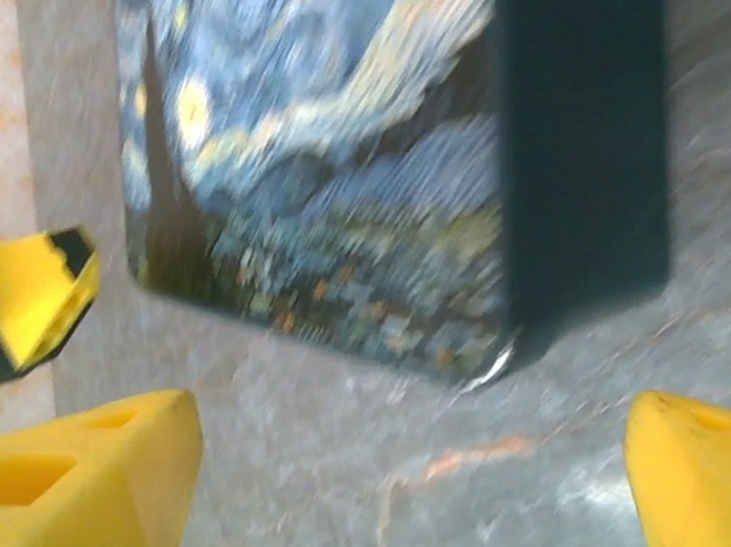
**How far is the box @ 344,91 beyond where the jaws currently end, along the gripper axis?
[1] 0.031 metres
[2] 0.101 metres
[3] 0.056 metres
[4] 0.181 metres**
3

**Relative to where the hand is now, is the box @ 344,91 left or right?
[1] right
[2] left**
2

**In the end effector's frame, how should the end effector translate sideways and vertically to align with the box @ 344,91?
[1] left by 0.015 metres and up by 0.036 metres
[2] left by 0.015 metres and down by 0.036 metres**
1

